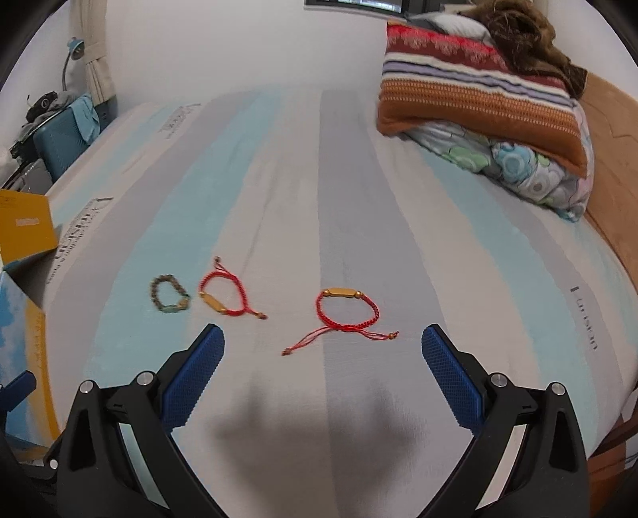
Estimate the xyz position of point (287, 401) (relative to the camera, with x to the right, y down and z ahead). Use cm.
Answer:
(-3.5, 13.1, 19.7)

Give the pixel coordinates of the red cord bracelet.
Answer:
[347,310]

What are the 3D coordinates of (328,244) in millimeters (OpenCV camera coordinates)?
(4, -19, 335)

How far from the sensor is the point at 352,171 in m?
0.489

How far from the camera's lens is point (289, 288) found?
280 millimetres

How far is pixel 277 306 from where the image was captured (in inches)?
10.33

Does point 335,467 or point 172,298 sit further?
point 172,298

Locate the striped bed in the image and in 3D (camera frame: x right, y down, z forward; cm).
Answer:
[287,191], at (-6.7, -12.0, 42.0)

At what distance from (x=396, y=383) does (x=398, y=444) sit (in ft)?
0.212

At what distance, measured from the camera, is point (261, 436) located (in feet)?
0.563

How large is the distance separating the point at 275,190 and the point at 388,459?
425 millimetres

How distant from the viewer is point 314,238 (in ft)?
1.126

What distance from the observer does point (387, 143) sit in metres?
0.621

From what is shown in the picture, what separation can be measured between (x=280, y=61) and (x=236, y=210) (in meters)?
0.830

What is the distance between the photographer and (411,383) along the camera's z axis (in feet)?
0.705

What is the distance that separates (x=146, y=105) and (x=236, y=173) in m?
0.871

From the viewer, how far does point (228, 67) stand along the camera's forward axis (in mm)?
742

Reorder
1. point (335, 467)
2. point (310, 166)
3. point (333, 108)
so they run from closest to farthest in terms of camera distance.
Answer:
point (335, 467), point (310, 166), point (333, 108)
